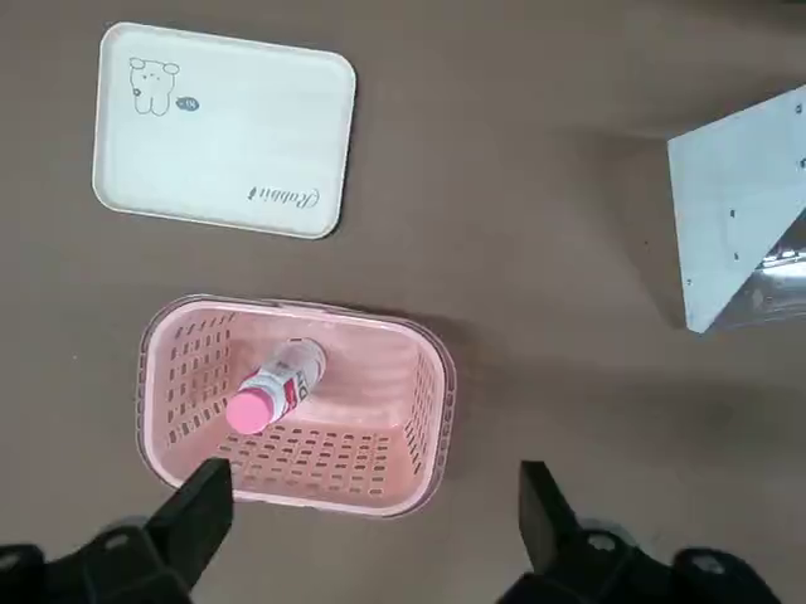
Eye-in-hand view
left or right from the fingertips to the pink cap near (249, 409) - Left
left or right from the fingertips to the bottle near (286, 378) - Left
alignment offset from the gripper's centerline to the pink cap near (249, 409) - Left 13.2 centimetres, down 7.1 centimetres
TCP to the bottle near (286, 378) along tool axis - 31.6 centimetres
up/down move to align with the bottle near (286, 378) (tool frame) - Down 5.8 centimetres
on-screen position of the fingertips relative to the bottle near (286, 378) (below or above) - Below
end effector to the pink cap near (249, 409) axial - 26.1 centimetres
